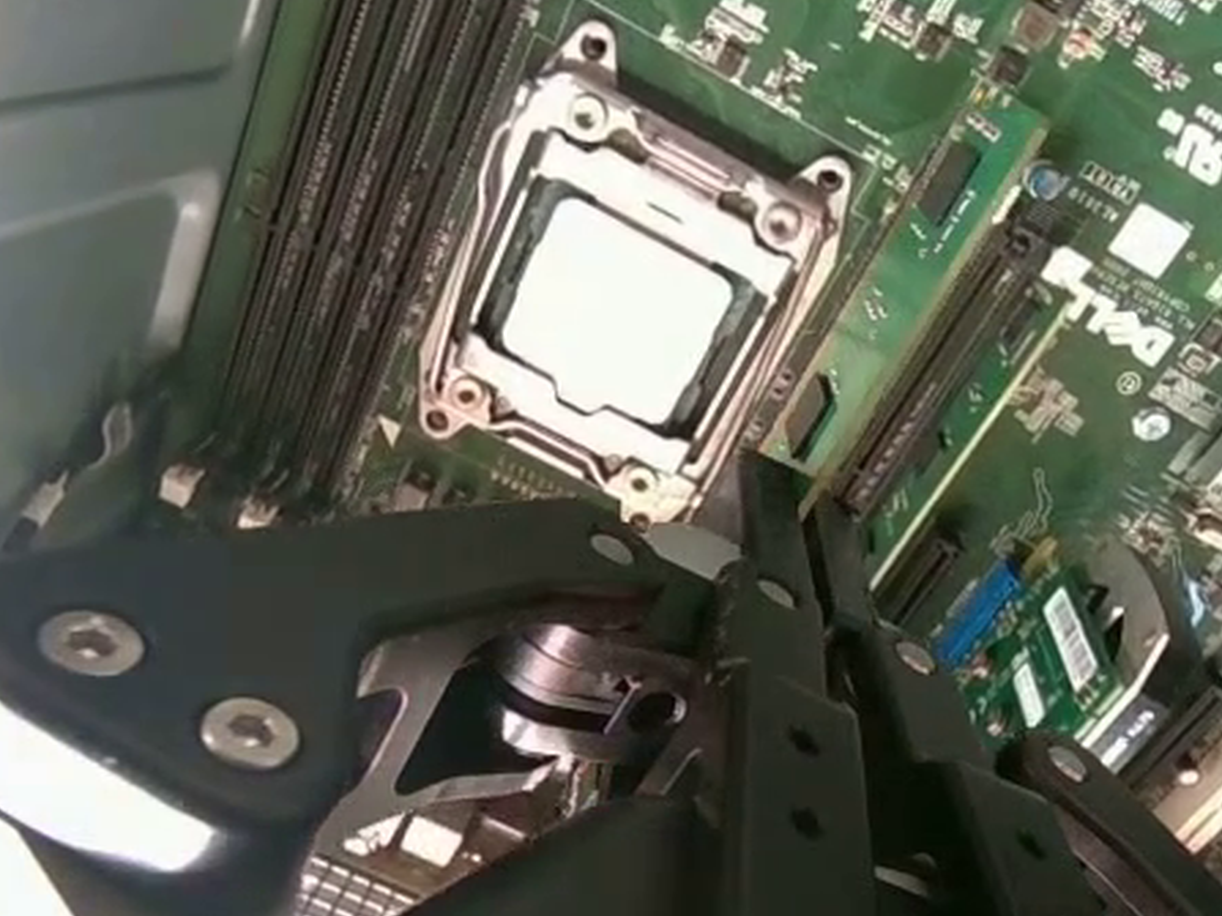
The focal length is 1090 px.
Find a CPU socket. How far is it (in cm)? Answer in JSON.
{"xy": [638, 274], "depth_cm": 23.8}
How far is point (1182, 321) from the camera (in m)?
0.239
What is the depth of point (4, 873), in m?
0.073
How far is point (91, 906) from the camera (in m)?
0.070
